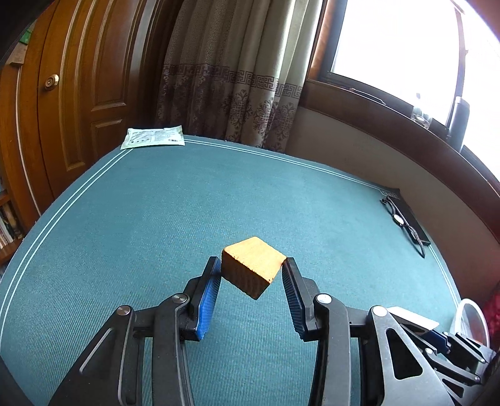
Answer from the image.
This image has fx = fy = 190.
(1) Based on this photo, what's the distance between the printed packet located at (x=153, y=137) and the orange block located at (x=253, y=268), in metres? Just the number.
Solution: 0.411
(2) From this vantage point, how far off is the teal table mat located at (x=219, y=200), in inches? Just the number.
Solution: 10.6
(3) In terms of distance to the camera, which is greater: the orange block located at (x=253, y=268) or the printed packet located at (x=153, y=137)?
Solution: printed packet
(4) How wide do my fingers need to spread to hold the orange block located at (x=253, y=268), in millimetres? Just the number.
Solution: 30
